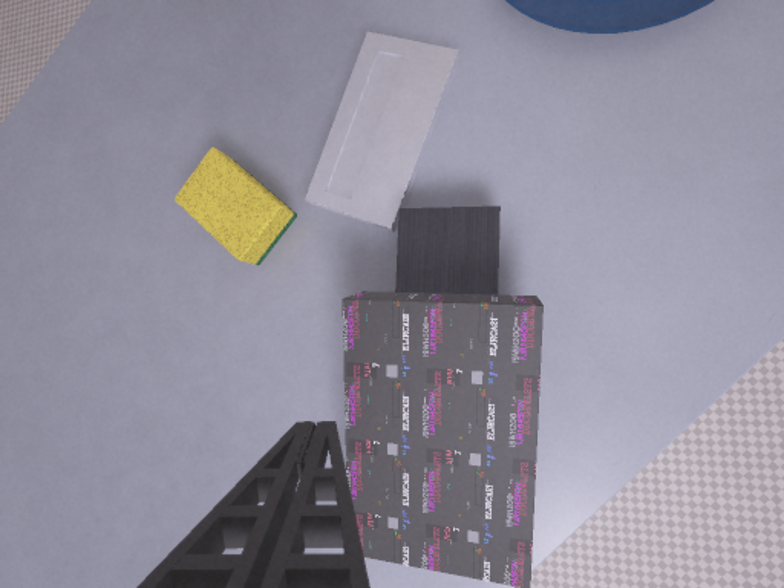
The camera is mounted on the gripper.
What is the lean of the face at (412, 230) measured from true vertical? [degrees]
90 deg
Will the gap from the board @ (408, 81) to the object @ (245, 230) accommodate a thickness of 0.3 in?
Yes
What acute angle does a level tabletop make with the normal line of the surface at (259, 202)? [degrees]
89 deg
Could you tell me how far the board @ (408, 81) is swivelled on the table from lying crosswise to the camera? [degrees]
69 deg
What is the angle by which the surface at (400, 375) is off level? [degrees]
12 deg
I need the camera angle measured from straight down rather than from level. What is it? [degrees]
15 deg
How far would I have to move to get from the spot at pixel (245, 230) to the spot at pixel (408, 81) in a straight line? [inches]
7.7 in
